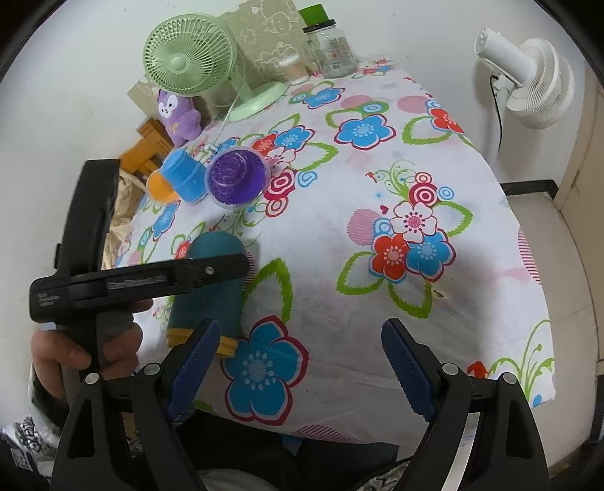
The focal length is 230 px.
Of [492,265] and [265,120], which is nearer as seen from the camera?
[492,265]

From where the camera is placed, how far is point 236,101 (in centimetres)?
48.1

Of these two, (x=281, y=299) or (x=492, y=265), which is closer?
(x=492, y=265)

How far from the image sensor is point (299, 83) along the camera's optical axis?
1.506 feet

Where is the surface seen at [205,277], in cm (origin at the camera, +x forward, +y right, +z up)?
(13.7, -5.9, -1.2)

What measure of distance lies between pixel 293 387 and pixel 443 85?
79.4cm

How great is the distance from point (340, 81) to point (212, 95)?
41.3cm

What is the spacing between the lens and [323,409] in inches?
5.48

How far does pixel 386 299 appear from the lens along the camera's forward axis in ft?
0.524

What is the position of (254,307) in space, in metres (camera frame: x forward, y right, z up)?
(0.206, -0.042, -0.044)

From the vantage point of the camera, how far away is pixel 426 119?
228mm

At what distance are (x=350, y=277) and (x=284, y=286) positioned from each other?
0.191ft

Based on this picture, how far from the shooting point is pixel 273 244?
230mm

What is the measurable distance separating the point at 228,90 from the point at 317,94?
347 millimetres

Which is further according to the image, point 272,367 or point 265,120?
point 265,120

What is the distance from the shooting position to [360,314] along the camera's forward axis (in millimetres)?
163

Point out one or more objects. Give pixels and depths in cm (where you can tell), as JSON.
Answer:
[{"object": "green fan", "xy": [193, 57]}, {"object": "jar", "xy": [332, 49]}, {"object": "white floor fan", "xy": [529, 83]}, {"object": "purple plush", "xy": [179, 117], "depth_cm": 51.4}]

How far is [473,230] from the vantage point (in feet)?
0.490
